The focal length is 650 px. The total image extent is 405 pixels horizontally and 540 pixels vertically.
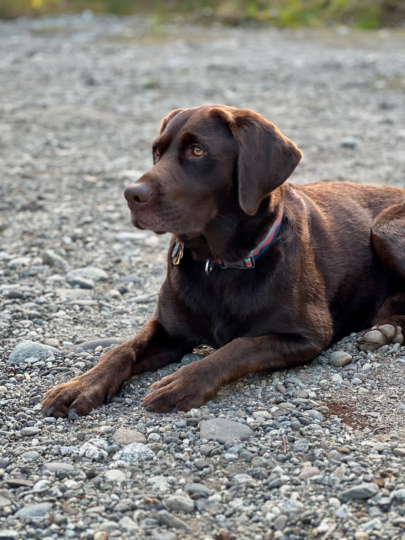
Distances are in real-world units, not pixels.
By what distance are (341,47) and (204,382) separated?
43.8 ft

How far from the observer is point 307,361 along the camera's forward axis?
3934mm

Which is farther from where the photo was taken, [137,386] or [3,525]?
[137,386]

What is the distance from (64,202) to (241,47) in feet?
33.7

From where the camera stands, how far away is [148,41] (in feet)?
55.9

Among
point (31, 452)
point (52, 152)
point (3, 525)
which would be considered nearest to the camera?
point (3, 525)

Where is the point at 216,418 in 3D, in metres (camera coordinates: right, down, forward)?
(0.07, 0.75, 3.26)

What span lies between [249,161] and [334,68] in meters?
10.0

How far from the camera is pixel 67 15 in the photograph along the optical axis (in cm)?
2378

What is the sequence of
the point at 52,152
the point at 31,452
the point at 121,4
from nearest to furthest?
the point at 31,452 < the point at 52,152 < the point at 121,4

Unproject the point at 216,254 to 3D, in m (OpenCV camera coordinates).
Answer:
(0.08, -0.09, 3.83)

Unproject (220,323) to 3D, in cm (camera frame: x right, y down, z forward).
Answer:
(11, 32, 388)

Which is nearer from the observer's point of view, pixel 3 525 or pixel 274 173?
pixel 3 525

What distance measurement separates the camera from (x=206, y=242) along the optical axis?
381 centimetres

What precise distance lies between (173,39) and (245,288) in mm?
15101

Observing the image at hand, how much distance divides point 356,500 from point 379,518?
0.44ft

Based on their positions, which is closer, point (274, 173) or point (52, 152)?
point (274, 173)

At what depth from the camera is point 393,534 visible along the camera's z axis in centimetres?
239

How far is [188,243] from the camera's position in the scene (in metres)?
3.89

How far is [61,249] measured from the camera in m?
5.83

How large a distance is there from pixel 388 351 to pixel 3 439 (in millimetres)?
2312

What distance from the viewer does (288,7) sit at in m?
20.4

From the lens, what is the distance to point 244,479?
277 centimetres
